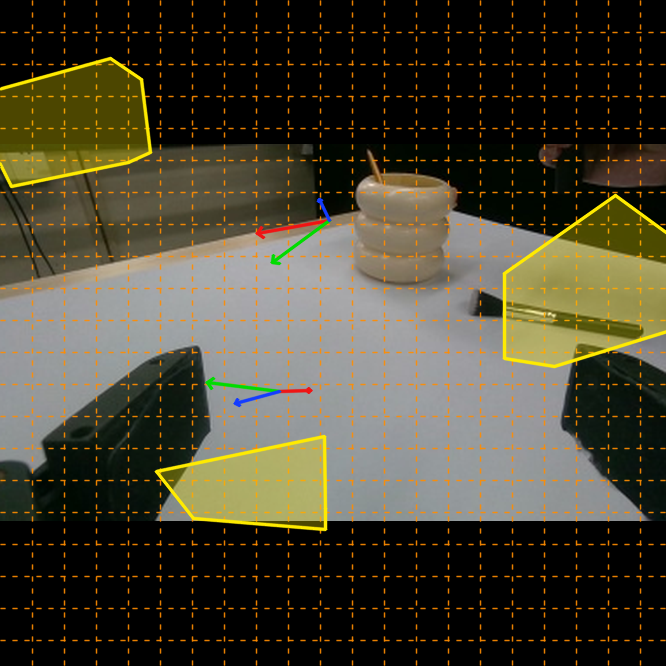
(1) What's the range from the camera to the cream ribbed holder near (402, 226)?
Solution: The distance from the camera to the cream ribbed holder near (402, 226) comes out to 37.4 cm.
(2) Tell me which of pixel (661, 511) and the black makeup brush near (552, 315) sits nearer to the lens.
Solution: Between pixel (661, 511) and the black makeup brush near (552, 315), the one closer to the camera is pixel (661, 511).
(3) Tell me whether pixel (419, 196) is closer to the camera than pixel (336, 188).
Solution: Yes
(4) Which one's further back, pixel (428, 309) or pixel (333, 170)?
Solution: From the camera's viewpoint, the farther of pixel (428, 309) and pixel (333, 170) is pixel (333, 170).
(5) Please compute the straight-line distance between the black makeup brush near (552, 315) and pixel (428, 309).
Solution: Pixel (428, 309) lies at a distance from the black makeup brush near (552, 315) of about 11.1 cm.
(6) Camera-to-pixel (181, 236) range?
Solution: Measured from the camera, pixel (181, 236) is 157.5 cm away.
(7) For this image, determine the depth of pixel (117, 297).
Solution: The distance from the camera to pixel (117, 297) is 36.3 cm.
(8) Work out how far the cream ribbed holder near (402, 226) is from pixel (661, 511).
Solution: The cream ribbed holder near (402, 226) and pixel (661, 511) are 33.7 cm apart.
